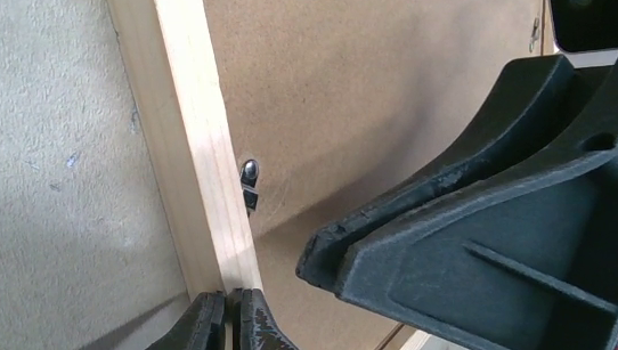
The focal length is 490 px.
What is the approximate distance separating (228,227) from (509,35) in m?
0.272

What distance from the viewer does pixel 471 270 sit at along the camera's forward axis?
0.127 m

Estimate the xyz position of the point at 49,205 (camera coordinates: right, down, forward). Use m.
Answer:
(-0.065, 0.008, 0.116)

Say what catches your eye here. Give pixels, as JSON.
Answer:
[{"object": "small metal retaining clip", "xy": [250, 181]}]

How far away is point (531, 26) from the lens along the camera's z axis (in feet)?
1.222

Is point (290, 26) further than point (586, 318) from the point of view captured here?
Yes

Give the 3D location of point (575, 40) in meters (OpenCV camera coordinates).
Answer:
(0.103, -0.052, 0.207)

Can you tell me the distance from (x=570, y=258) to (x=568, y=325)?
19mm

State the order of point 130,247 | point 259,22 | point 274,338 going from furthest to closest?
point 259,22 > point 130,247 > point 274,338

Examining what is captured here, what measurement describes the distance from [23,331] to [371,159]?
0.157 metres

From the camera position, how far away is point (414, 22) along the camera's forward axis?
24.2 centimetres

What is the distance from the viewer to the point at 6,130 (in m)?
0.107

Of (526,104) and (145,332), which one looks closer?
(145,332)

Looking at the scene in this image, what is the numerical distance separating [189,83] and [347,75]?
0.310 feet

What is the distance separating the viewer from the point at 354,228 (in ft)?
0.421

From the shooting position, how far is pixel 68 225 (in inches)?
4.75

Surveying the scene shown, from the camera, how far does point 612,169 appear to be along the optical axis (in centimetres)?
14.1

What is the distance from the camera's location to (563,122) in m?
0.173
